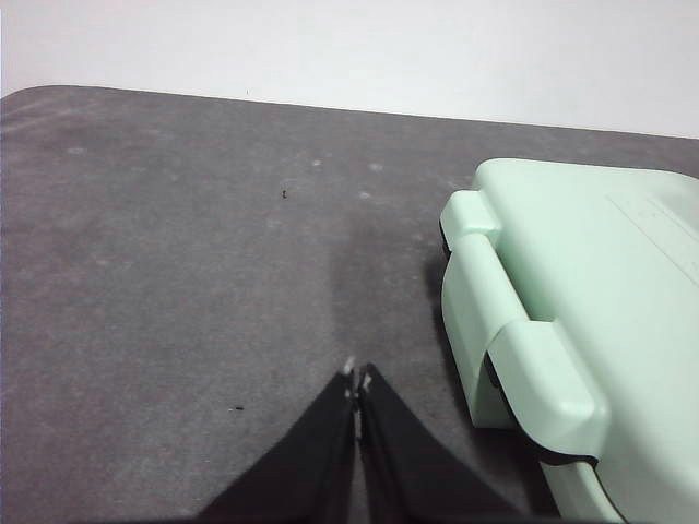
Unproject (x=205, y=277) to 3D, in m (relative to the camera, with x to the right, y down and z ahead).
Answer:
(-0.103, 0.010, 0.336)

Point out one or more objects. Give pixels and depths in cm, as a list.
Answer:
- flat green cover (579,296): 21.3 cm

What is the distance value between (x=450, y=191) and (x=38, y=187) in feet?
1.203

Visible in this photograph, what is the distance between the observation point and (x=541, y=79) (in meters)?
0.681

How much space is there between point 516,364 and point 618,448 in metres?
0.045

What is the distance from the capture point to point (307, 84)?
0.665 m

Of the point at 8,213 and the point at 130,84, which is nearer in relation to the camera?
the point at 8,213

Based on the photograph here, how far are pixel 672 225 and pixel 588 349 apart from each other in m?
0.134

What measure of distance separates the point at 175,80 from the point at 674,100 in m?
0.692

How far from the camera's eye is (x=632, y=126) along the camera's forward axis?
28.67 inches

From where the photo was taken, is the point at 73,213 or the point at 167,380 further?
the point at 73,213

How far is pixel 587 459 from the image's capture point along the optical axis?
179 mm

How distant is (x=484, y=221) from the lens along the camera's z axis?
28.2 cm

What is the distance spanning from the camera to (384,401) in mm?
98

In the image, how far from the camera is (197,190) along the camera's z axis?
1.442 ft

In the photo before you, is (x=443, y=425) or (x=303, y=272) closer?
(x=443, y=425)

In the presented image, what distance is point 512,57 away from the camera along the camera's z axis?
0.662 metres

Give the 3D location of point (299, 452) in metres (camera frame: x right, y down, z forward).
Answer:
(-0.009, 0.031, 0.081)
